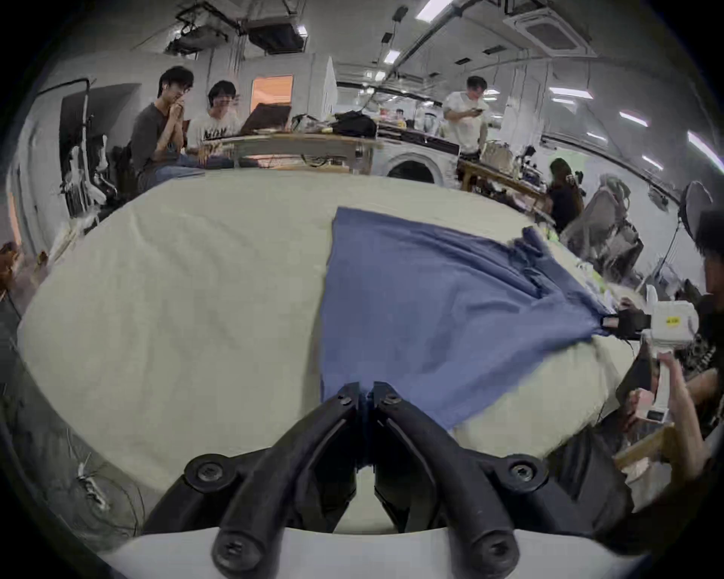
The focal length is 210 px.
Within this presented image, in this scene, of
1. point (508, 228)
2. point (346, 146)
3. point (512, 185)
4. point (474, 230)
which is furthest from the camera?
point (512, 185)

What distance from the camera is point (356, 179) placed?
82.4 centimetres

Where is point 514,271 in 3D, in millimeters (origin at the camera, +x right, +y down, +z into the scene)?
(306, -37, 362)

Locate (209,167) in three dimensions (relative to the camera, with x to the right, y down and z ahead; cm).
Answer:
(-97.9, -78.6, 100.0)

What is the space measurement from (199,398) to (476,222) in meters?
0.753

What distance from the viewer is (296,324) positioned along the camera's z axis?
0.212 m

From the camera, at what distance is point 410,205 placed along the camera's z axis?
0.598m

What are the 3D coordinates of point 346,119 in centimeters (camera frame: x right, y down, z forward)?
(-9.1, -100.1, 99.9)

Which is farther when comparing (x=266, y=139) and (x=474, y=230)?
(x=266, y=139)

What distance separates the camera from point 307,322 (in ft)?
0.707

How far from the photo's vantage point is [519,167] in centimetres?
131.7

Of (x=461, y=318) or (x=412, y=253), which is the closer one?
(x=461, y=318)

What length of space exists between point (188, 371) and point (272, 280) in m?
0.148

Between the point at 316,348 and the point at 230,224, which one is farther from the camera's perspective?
the point at 230,224

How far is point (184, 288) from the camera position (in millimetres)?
215

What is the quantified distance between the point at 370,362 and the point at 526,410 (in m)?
0.186

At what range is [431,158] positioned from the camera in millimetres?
1189

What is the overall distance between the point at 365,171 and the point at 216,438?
148.0 cm

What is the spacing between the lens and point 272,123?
1014 mm

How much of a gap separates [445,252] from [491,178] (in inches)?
55.50

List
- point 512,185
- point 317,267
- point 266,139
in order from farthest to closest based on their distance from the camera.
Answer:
point 512,185
point 266,139
point 317,267

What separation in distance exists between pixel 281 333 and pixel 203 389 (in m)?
0.094

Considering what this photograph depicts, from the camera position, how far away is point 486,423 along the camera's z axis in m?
0.156
